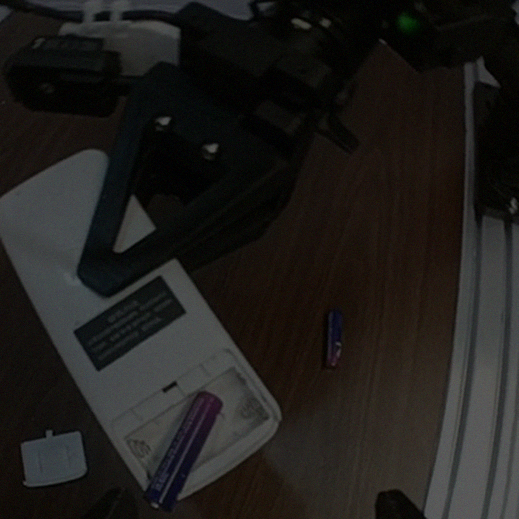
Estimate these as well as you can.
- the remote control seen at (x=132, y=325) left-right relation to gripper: left
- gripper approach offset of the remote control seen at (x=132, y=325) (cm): 7.2
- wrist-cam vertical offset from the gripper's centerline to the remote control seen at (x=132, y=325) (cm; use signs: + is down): -0.4
